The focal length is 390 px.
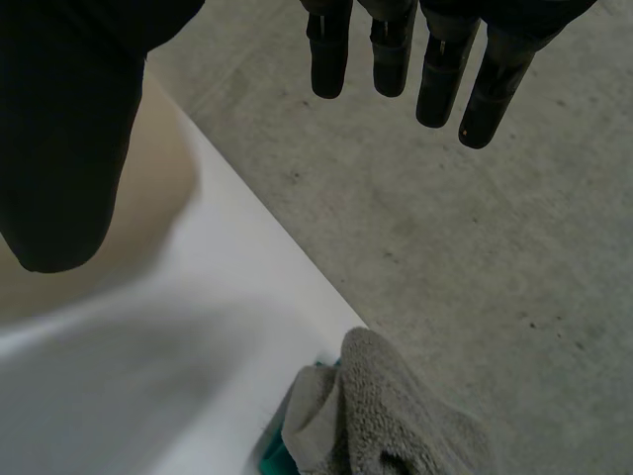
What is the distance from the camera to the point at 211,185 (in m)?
0.542

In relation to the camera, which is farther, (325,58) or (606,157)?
(606,157)

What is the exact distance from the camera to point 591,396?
1.997ft

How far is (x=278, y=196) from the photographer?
0.673 m

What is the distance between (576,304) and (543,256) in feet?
0.292

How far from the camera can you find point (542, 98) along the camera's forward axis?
0.566 metres

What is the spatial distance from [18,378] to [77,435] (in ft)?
0.130

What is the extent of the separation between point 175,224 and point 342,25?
12.63 inches

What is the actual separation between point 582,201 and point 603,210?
1.28 inches

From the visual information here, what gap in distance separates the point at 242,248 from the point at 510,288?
0.426 meters

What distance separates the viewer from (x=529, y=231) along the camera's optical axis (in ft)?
1.950

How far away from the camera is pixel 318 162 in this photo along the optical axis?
65.0 cm

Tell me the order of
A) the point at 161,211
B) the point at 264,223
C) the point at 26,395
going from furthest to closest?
1. the point at 264,223
2. the point at 161,211
3. the point at 26,395

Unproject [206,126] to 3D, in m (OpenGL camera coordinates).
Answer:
(-0.188, 0.190, -0.683)

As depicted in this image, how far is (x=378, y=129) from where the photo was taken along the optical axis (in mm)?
622

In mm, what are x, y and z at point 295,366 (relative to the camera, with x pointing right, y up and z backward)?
(-18, -131, -387)

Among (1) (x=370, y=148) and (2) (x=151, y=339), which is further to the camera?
(1) (x=370, y=148)

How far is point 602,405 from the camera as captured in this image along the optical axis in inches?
23.90

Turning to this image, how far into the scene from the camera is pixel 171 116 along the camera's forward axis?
0.612m

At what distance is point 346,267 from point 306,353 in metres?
0.260

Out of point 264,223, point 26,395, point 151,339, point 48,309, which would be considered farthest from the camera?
point 264,223

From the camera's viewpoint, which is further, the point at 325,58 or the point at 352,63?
the point at 352,63

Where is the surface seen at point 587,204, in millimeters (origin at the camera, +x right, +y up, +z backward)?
(406, 44, -572)
